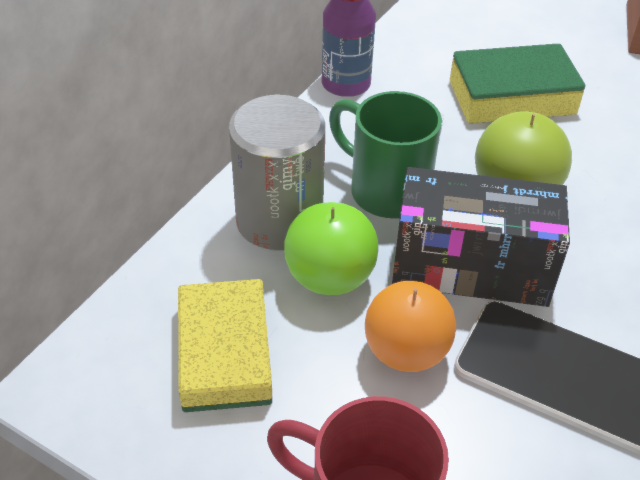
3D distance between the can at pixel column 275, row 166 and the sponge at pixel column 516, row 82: 300 millimetres.
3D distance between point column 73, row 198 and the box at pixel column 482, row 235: 534 millimetres.
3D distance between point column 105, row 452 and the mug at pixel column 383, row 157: 310 millimetres.
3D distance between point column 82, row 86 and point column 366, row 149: 375 millimetres.
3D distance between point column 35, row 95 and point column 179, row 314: 354 millimetres.
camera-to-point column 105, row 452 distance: 593 millimetres.
